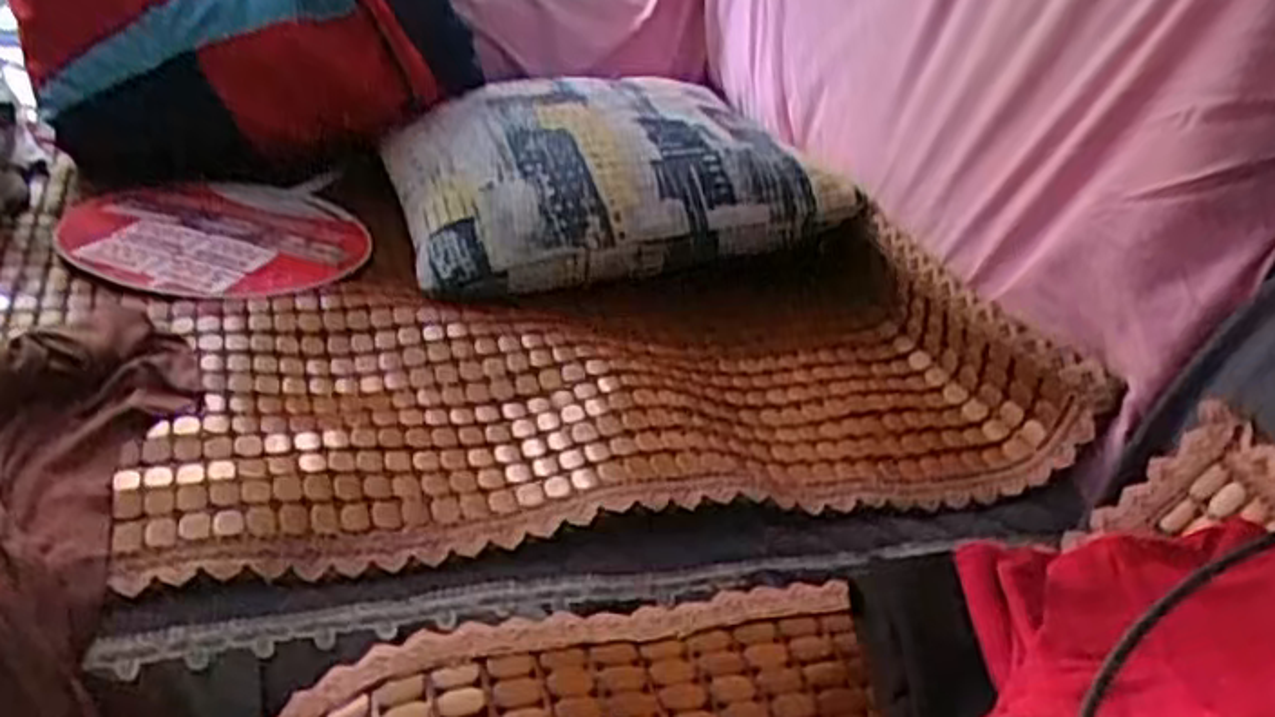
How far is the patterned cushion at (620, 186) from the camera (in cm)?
109.5
